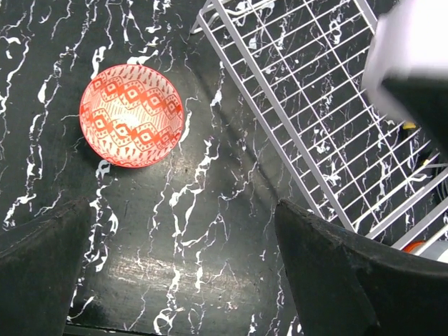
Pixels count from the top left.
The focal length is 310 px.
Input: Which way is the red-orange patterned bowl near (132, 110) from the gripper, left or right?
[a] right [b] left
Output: b
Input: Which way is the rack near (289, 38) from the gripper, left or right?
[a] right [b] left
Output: a
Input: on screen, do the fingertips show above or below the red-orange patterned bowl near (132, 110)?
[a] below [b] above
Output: a
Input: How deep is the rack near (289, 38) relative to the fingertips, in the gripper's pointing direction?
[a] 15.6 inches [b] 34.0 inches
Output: a
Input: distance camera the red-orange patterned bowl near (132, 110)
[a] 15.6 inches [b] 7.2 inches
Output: a
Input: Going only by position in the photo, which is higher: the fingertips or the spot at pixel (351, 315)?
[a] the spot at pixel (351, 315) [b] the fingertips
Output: b
